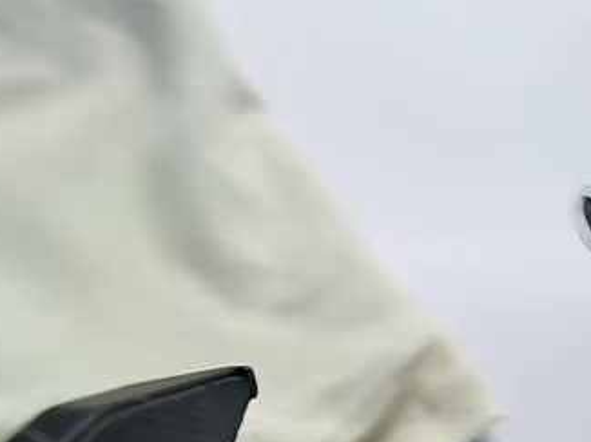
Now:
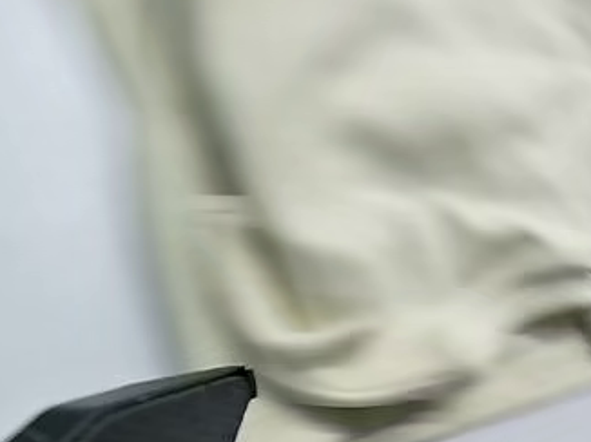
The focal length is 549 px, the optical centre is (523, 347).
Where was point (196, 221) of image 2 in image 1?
out of view
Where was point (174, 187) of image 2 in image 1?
out of view
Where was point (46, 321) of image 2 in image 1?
out of view
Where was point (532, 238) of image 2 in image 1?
out of view
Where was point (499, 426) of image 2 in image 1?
out of view
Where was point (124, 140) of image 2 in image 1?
out of view
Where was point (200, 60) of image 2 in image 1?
out of view
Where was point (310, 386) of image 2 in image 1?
out of view
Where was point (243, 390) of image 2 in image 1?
on the gripper
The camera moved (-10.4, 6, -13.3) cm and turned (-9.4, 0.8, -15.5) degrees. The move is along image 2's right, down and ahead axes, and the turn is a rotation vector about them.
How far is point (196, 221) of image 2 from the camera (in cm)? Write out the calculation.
Match in image 1: out of view, so can't triangulate
Estimated depth ≈ 15.3 cm
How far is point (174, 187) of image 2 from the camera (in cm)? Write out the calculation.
Match in image 1: out of view, so can't triangulate
Estimated depth ≈ 15.2 cm
